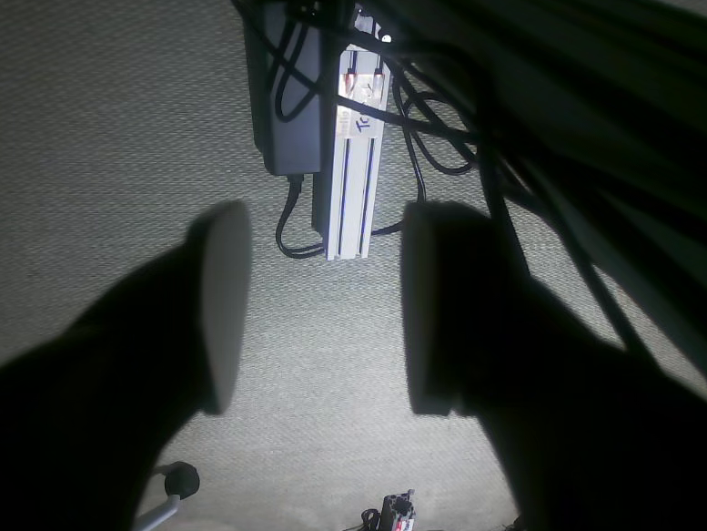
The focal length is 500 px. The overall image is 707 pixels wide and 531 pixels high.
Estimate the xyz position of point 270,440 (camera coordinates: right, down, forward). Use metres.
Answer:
(-0.169, 0.356, 1.007)

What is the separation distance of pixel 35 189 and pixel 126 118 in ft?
0.526

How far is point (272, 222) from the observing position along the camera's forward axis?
2.303ft

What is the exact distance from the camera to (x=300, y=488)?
44.49 inches

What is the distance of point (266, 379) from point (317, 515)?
20.60 inches

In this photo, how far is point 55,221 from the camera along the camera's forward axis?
0.652 meters

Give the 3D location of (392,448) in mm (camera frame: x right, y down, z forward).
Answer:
(85, 398, 1084)

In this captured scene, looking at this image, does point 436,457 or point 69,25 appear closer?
point 69,25

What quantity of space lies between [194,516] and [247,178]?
87.7 cm

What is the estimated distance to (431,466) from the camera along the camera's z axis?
1149mm

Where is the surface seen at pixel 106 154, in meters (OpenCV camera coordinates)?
(-0.310, -0.139, 0.608)

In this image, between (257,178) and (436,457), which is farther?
(436,457)

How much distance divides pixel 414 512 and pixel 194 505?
1.771 ft

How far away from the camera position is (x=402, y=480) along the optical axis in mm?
1170

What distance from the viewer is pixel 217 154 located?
63.1 centimetres

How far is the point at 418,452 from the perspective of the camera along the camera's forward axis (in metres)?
1.106

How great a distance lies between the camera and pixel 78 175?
0.619m

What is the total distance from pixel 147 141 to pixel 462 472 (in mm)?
1005

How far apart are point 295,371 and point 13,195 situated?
1.685ft

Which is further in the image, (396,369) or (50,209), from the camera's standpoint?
(396,369)

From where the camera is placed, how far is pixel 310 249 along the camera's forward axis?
0.730 meters
